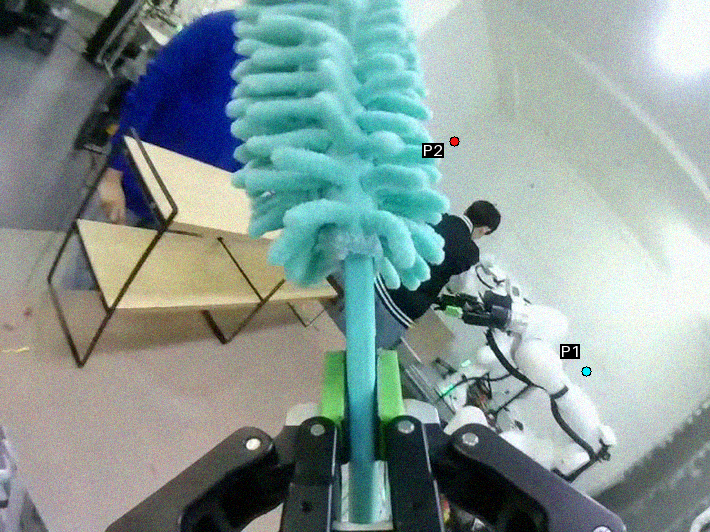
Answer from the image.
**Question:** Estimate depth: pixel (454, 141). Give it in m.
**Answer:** 3.61

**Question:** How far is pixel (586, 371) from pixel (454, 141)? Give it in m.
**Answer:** 2.50

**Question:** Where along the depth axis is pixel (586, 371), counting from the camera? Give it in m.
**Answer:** 3.22

